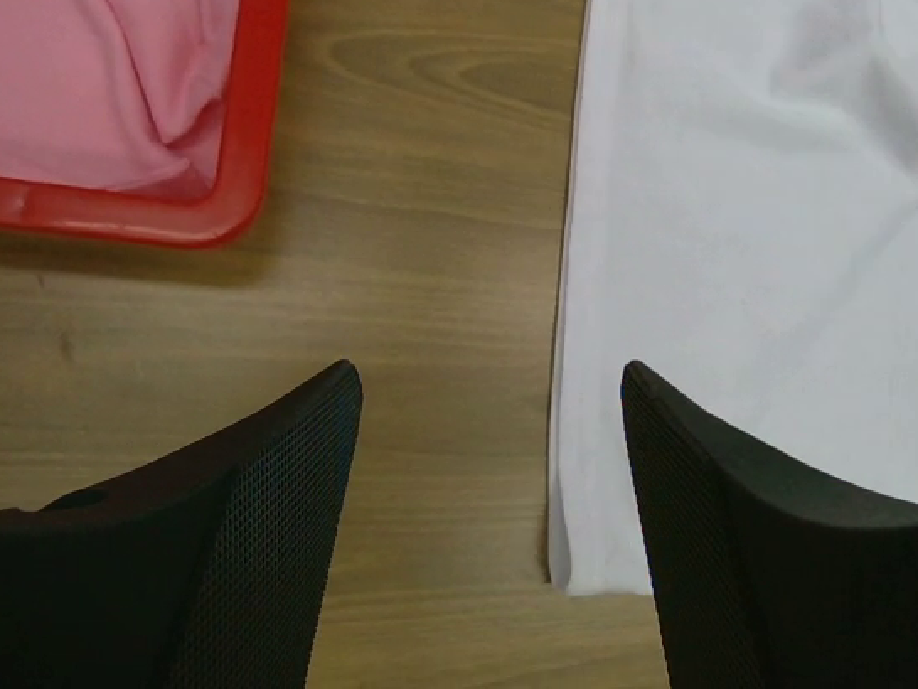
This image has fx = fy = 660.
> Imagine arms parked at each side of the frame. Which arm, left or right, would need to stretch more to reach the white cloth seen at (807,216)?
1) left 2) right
1
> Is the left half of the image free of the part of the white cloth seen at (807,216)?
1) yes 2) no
1
